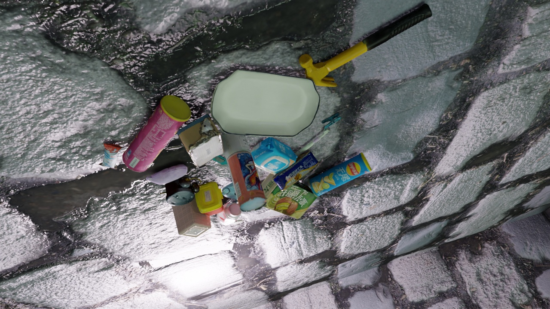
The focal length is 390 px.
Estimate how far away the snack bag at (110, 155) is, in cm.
96.1
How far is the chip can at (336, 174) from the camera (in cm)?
136.1
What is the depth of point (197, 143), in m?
0.918
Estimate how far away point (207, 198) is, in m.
1.187
